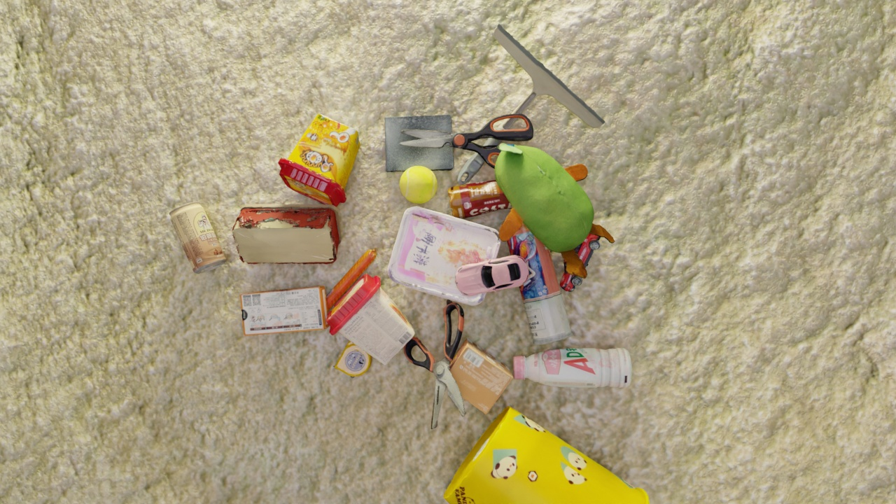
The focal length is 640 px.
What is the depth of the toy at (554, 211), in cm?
103.6
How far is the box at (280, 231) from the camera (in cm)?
109.0
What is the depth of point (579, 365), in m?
1.069
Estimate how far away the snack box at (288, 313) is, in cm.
112.3
